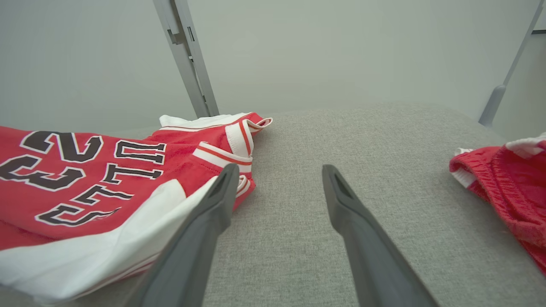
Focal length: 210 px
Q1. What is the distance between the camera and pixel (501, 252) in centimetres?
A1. 15.0 cm

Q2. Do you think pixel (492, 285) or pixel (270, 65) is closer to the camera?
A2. Pixel (492, 285)

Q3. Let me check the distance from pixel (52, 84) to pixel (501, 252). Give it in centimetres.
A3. 99.8 cm

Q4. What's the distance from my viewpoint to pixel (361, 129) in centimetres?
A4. 30.0 cm

